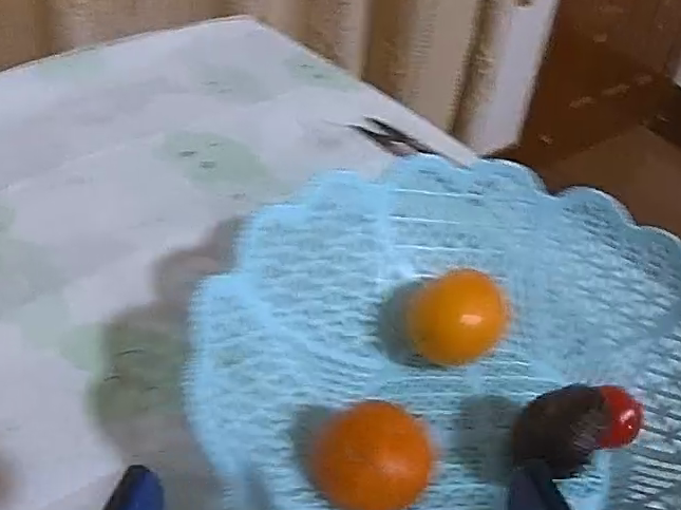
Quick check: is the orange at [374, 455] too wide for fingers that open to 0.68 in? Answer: yes
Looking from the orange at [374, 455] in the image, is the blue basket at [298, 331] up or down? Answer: up
